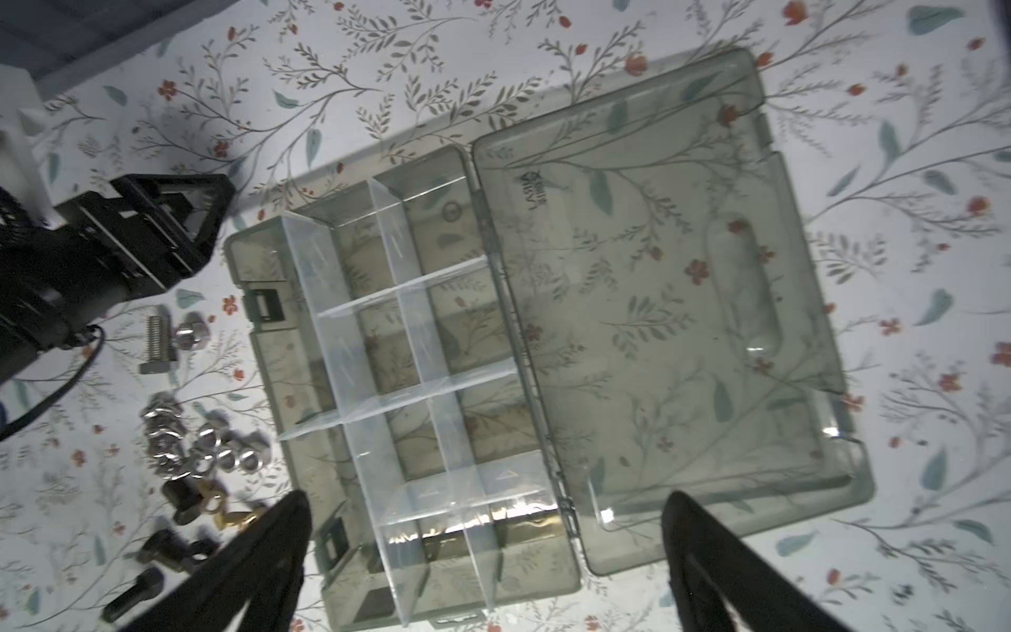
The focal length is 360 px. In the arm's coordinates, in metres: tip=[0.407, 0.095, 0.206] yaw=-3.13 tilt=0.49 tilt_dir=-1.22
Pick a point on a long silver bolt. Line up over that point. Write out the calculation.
Long silver bolt: at (156, 338)
Going straight down, the gripper lands at: (526, 373)
Gap right in the picture ≈ -0.339 m
Gap up in the picture ≈ 0.023 m
Picture right, in the arm's axes = (cos(yaw), sin(yaw)) = (cos(-3.13), sin(-3.13)) = (-1.000, -0.012)
Picture up, in the arm's axes = (-sin(yaw), cos(yaw)) = (0.012, -1.000)
Move = gap right × picture right + gap up × picture up = -0.339 × (-1.000, -0.012) + 0.023 × (0.012, -1.000) = (0.339, -0.019) m
New position = tip + move = (0.407, 0.095) + (0.339, -0.019) = (0.746, 0.076) m
Length of the move = √(0.339² + (-0.019)²) = 0.340 m
Lined up before moving (within 0.02 m)? 0.340 ≥ 0.02, so no
